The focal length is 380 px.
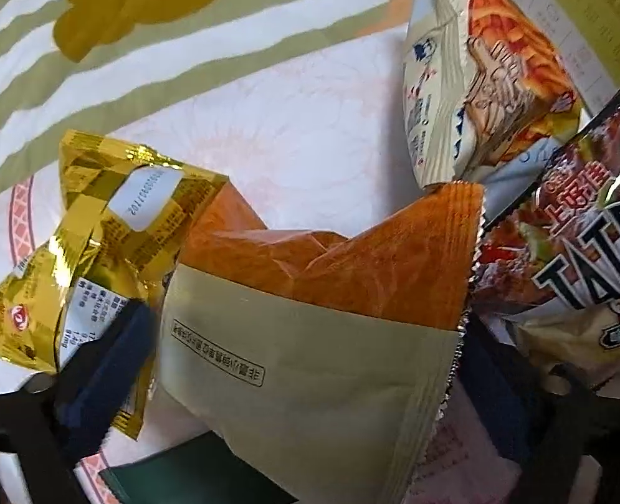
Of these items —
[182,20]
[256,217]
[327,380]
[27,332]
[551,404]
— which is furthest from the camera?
[182,20]

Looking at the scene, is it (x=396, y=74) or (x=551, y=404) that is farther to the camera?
(x=396, y=74)

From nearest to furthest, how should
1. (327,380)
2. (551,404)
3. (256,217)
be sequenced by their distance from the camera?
(551,404)
(327,380)
(256,217)

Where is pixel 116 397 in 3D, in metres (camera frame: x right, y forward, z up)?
(-0.048, 0.083, -0.038)

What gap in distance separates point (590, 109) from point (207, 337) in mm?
249

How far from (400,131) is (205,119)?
3.86 inches

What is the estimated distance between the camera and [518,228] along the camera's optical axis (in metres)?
0.115

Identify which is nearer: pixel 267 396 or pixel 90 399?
pixel 90 399

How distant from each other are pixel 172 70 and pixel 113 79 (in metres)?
0.071

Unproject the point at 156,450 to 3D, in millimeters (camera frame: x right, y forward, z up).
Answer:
(-70, 152, -95)

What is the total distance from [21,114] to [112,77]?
131 millimetres

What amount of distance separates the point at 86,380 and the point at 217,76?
36.8cm

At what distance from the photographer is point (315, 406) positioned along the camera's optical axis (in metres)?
0.088

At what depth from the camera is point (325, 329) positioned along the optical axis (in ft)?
0.289

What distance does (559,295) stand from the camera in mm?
113

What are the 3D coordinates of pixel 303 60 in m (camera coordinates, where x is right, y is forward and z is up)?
(-0.003, 0.188, 0.103)

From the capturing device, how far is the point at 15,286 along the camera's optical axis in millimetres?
111

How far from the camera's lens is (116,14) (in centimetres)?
38.1

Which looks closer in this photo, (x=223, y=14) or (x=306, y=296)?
(x=306, y=296)

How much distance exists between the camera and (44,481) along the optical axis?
0.043 m

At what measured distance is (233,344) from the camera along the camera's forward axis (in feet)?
0.325

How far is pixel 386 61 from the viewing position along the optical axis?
0.615 ft
